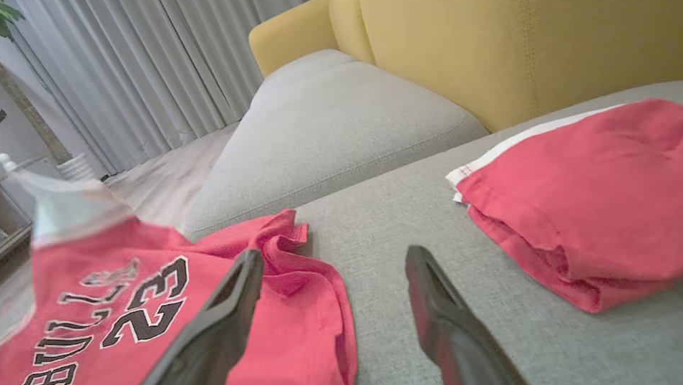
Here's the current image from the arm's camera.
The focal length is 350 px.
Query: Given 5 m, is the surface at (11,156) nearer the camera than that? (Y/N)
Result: Y.
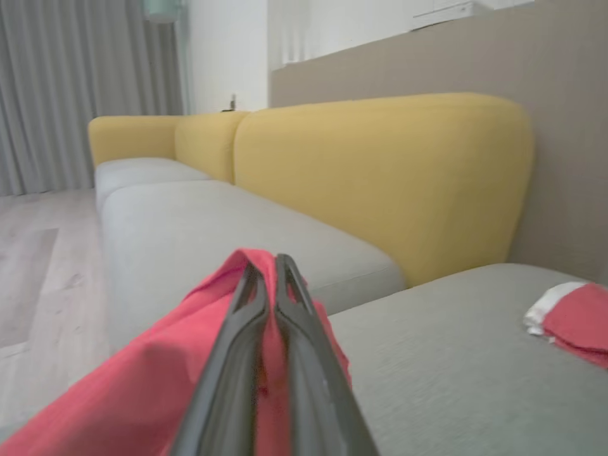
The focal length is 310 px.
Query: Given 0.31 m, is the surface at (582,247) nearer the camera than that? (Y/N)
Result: N.
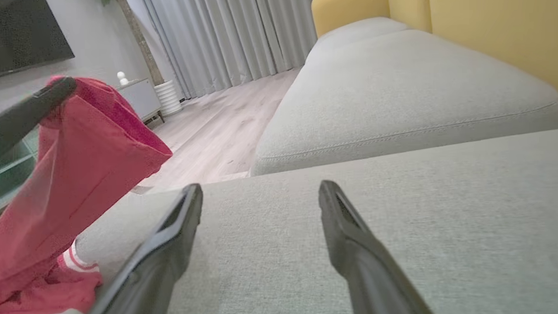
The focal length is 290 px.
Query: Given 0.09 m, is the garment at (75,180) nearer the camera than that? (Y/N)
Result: N.
